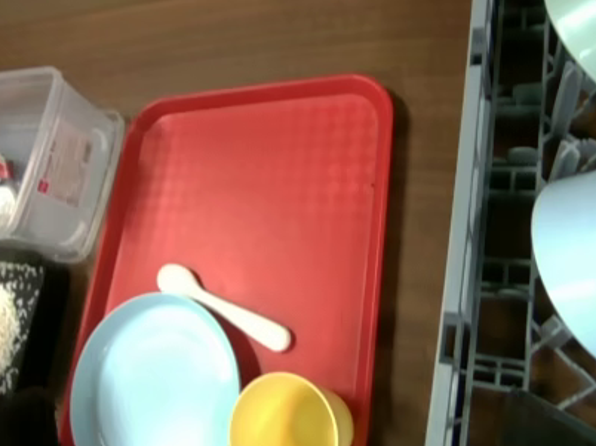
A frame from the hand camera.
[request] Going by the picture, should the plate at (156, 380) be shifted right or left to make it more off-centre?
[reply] left
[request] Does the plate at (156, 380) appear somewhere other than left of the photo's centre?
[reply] no
